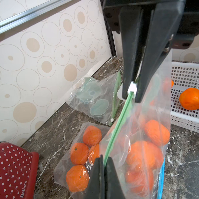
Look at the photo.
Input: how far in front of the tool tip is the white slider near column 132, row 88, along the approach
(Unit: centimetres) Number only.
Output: 4.2
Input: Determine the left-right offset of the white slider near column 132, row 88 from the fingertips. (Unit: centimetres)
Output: right 2.9
